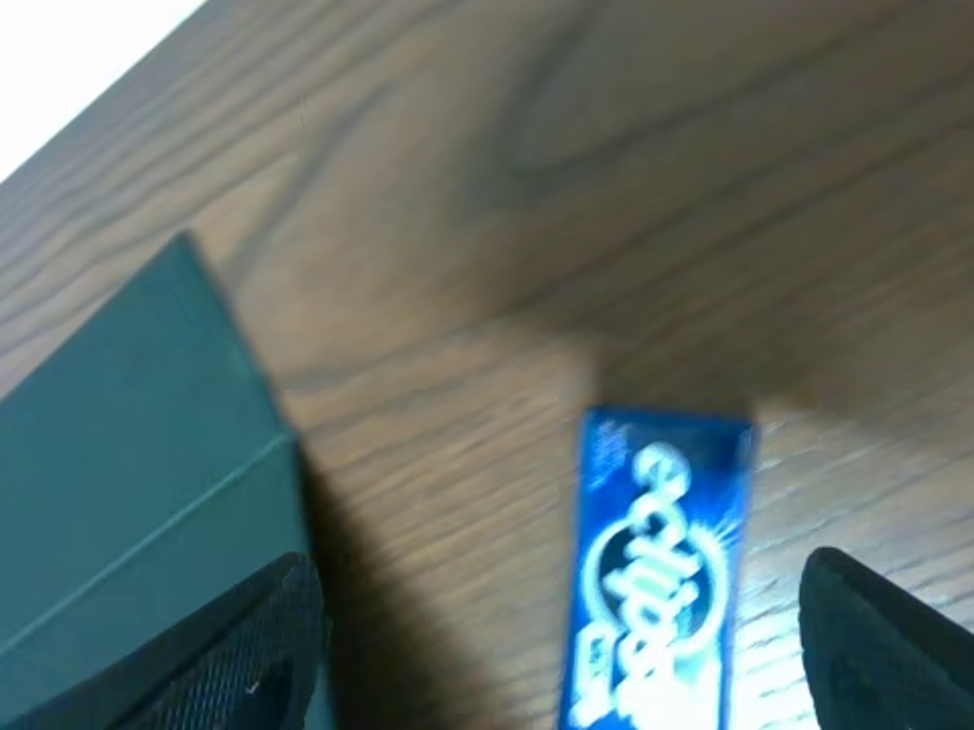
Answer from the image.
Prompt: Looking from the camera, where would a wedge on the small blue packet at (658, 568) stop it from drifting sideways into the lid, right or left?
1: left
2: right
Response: 1: left

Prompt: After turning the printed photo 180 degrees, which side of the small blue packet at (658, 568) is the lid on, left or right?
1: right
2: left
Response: 1: right

